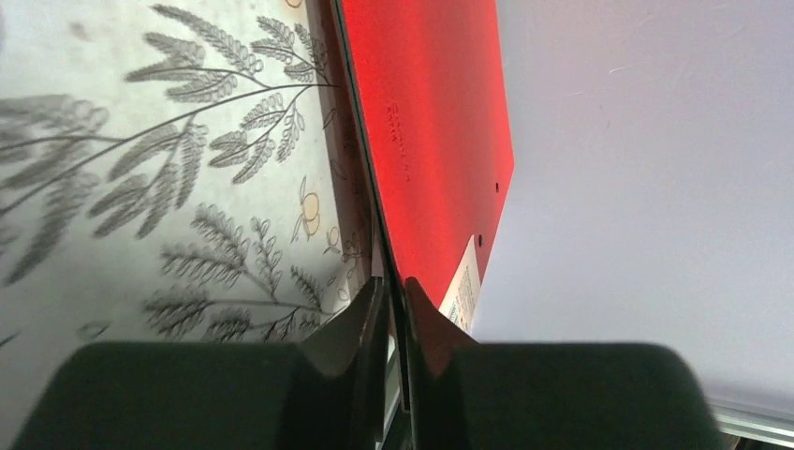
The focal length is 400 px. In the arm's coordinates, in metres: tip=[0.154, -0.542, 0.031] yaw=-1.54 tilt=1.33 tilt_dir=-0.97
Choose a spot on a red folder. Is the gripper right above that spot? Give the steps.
Red folder: at (420, 42)
Going straight down, the gripper lands at: (392, 280)
Offset right in the image ≈ 0.065 m
Offset up in the image ≈ 0.088 m
Image right, in the arm's axes = (cos(yaw), sin(yaw)) = (cos(-1.54), sin(-1.54)) = (0.031, -1.000)
Image up, in the arm's axes = (-sin(yaw), cos(yaw)) = (1.000, 0.031)
Move = offset right × image right + offset up × image up = 0.065 × (0.031, -1.000) + 0.088 × (1.000, 0.031) = (0.090, -0.062) m
Target = tip + move = (0.154, -0.542) + (0.090, -0.062) = (0.244, -0.604) m
Length of the move = √(0.090² + (-0.062)²) = 0.109 m
Lined up (within 0.02 m)? 0.109 ≥ 0.02, so no
